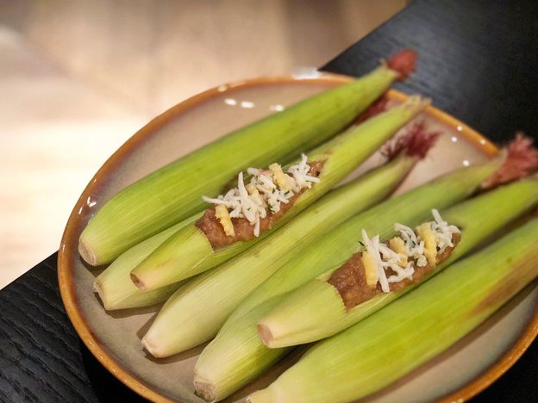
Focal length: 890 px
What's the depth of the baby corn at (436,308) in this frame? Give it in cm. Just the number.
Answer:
37.3
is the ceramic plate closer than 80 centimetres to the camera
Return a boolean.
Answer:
true
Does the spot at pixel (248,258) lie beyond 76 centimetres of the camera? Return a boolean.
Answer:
false
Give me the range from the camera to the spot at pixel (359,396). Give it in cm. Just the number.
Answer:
35.7
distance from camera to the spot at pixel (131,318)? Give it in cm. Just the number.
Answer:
38.4
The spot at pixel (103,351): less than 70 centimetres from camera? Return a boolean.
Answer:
true
